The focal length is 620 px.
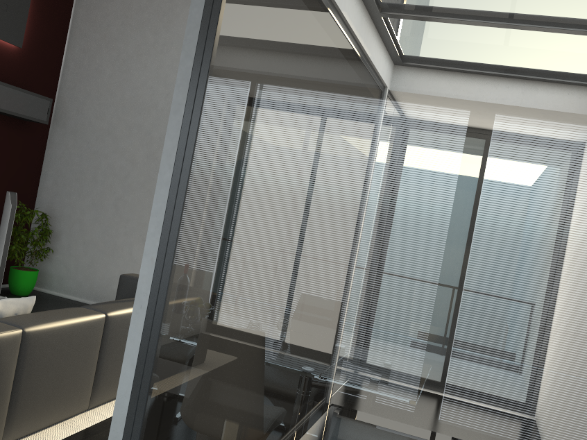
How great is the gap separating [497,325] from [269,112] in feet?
3.03

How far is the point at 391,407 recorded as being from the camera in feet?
5.82

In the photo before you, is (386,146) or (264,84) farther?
(264,84)

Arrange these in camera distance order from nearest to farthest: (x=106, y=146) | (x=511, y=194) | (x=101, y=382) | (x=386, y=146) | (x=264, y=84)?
(x=511, y=194)
(x=386, y=146)
(x=264, y=84)
(x=101, y=382)
(x=106, y=146)

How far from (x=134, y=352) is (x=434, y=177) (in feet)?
3.63

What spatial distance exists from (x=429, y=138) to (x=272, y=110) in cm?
50

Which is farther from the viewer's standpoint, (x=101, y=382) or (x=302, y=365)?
(x=101, y=382)

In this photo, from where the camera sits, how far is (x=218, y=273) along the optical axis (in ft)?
6.40

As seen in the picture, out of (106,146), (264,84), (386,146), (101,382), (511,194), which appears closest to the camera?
(511,194)

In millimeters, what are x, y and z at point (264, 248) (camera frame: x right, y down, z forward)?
(-91, 89, 1907)

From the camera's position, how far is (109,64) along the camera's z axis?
7407 mm

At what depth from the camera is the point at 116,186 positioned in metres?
7.31

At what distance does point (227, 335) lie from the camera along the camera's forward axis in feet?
6.34

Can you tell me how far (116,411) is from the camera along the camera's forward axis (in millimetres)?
2031

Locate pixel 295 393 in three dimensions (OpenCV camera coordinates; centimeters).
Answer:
(1, 52, 186)

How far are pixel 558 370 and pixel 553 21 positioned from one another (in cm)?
95

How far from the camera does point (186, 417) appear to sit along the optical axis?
196cm

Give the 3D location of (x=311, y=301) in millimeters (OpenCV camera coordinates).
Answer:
(55, 245, 1855)

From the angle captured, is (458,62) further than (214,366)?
No

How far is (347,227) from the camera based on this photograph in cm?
183

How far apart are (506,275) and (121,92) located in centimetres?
645

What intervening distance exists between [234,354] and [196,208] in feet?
1.56

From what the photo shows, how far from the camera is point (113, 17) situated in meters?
7.42
